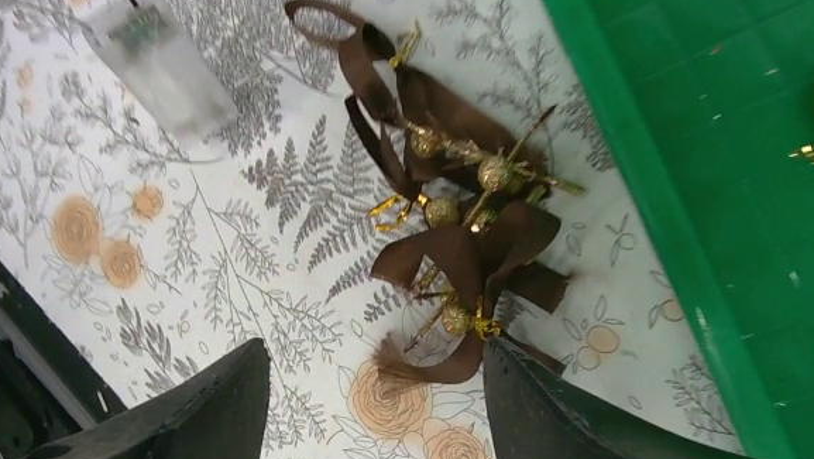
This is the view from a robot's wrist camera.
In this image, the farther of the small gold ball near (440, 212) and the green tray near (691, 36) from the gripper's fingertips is the green tray.
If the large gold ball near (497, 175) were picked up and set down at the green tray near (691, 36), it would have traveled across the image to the right.
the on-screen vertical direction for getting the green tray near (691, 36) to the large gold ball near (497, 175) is down
